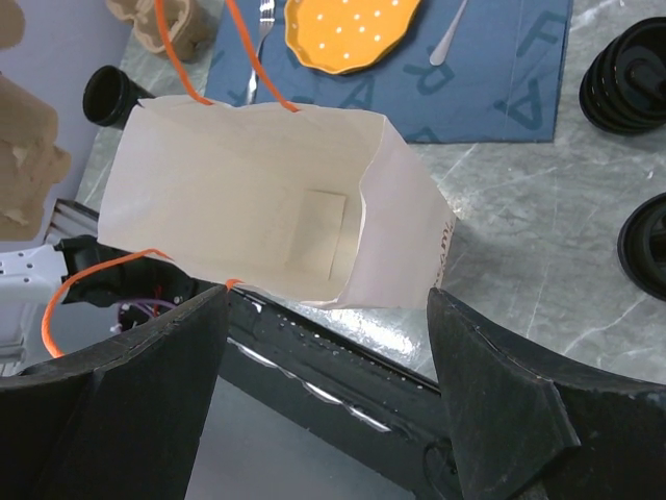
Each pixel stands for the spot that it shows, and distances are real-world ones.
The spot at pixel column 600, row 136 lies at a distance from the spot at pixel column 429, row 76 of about 20.3 centimeters.
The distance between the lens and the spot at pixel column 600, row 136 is 41.8 centimeters.
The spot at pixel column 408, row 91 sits 50.7 centimeters from the camera.
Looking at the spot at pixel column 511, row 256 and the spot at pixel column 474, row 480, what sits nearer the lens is the spot at pixel column 474, row 480.
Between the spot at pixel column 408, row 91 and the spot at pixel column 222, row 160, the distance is 25.5 centimeters.
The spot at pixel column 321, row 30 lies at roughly 56.1 centimeters from the camera.
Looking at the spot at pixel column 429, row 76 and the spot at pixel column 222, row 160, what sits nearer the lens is the spot at pixel column 222, row 160.
